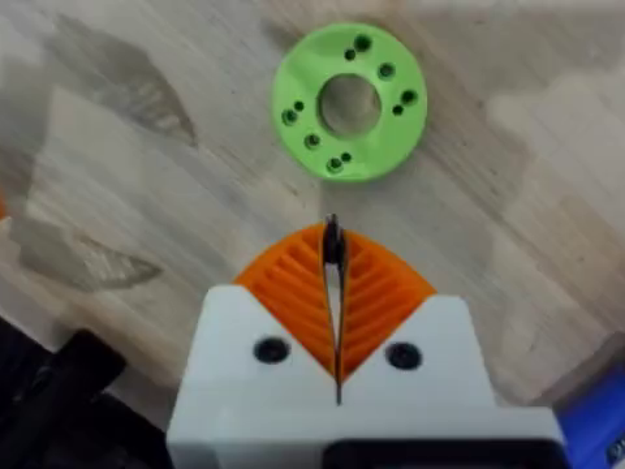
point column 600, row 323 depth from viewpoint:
0.339 meters.
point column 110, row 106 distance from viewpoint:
0.319 meters.
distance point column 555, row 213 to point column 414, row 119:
0.118 meters.
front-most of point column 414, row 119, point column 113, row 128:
Point column 414, row 119.
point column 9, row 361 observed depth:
0.413 meters.
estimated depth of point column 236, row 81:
0.302 meters.
